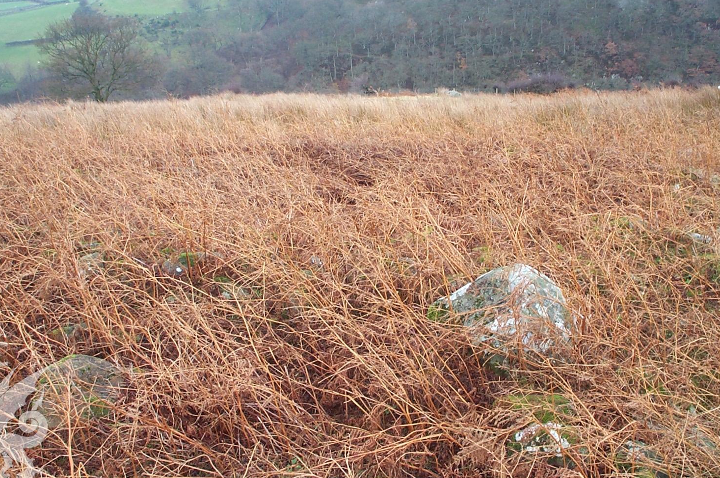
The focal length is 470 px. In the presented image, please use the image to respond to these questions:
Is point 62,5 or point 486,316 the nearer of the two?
point 486,316

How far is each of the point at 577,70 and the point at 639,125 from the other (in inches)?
1452

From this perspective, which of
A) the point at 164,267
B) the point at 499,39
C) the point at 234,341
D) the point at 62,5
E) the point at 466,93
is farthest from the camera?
the point at 62,5

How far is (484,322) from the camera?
238 centimetres

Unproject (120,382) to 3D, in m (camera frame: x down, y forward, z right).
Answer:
(0.63, 2.06, -1.05)

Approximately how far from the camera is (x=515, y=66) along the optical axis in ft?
132

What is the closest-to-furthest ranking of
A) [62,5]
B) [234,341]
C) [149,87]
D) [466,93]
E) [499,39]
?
1. [234,341]
2. [466,93]
3. [149,87]
4. [499,39]
5. [62,5]

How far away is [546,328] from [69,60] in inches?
622

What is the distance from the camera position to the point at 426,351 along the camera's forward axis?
2094 millimetres

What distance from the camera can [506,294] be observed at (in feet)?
7.96

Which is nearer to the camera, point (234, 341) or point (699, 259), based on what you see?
point (234, 341)

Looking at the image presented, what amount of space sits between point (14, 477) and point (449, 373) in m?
1.73

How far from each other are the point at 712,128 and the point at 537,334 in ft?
16.8

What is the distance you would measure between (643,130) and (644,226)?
2.98 metres

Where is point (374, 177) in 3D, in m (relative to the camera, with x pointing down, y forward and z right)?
(-0.57, 4.44, 0.14)

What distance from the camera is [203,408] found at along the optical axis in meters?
1.90

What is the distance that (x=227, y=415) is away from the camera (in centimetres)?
191

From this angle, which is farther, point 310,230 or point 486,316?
point 310,230

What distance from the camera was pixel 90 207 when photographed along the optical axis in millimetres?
3509

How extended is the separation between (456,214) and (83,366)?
8.94 feet

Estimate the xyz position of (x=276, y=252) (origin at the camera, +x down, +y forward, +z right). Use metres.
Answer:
(0.08, 2.95, -0.52)

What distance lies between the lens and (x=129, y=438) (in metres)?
1.84

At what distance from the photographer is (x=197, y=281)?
2938 millimetres
